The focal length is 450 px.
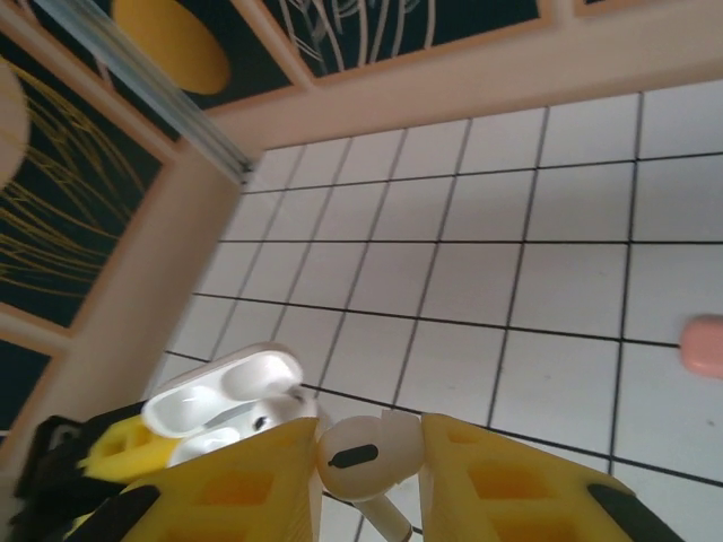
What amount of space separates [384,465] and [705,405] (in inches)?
14.51

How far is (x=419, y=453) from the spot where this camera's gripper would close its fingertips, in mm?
13

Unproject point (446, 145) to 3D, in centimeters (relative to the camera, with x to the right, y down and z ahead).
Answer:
(11.7, -17.8, 60.9)

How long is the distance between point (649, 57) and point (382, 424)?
557mm

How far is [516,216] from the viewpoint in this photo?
0.500 m

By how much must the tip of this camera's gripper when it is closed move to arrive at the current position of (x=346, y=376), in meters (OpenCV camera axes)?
(-0.019, 0.080, 0.415)

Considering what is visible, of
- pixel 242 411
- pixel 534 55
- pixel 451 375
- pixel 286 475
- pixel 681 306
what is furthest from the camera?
pixel 534 55

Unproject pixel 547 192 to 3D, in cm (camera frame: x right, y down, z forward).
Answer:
(20.8, -9.3, 49.6)

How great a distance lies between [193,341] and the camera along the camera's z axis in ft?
2.197

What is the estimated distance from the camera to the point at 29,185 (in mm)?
604

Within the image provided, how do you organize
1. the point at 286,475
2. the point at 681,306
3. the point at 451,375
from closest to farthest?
the point at 286,475 < the point at 681,306 < the point at 451,375

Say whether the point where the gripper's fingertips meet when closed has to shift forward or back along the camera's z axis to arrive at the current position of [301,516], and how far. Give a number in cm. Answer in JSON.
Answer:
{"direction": "back", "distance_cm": 2.8}

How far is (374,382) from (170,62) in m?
0.591

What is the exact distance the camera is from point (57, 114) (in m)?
0.628

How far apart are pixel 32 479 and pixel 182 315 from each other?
557 millimetres

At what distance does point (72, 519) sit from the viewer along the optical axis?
165 mm

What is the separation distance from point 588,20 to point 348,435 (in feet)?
1.748

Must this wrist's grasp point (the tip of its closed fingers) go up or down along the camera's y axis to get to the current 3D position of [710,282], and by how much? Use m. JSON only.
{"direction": "up", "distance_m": 0.028}

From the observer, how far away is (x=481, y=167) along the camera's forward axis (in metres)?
0.559

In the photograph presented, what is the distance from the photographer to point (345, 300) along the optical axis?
56.3cm

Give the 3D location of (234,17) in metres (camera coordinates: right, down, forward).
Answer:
(-0.169, -0.343, 0.588)

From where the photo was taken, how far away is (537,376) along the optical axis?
0.408 metres

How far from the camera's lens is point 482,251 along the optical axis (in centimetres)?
50.0

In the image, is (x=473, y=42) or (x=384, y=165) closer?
(x=473, y=42)

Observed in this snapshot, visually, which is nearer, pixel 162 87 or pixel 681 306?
pixel 681 306

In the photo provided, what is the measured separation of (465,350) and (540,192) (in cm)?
20.0

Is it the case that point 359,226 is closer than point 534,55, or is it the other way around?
point 534,55
